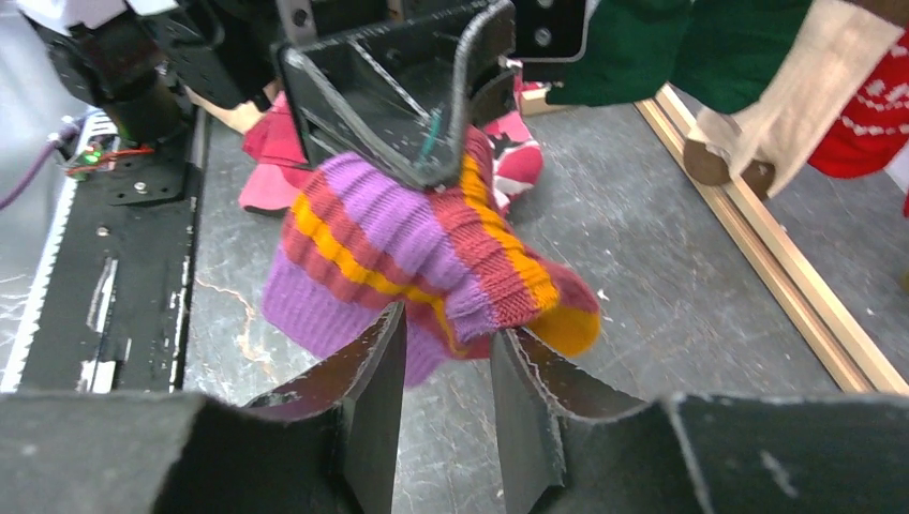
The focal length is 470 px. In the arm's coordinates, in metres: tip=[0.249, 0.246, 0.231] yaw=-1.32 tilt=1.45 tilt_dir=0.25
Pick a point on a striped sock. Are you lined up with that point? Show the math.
Striped sock: at (406, 246)
Going straight down, the gripper lands at: (447, 310)
Error right in the image ≈ -0.013 m
Error up in the image ≈ 0.006 m
Image right, in the arm's axes = (cos(yaw), sin(yaw)) = (cos(-1.32), sin(-1.32)) = (0.248, -0.969)
Image up, in the arm's axes = (-sin(yaw), cos(yaw)) = (0.969, 0.248)
Move = error right · image right + error up · image up = -0.013 · (0.248, -0.969) + 0.006 · (0.969, 0.248) = (0.003, 0.014) m
New position = tip + move = (0.249, 0.246) + (0.003, 0.014) = (0.252, 0.260) m
Length of the move = √(0.003² + 0.014²) = 0.014 m
Lined up (within 0.02 m)? 0.014 < 0.02, so yes
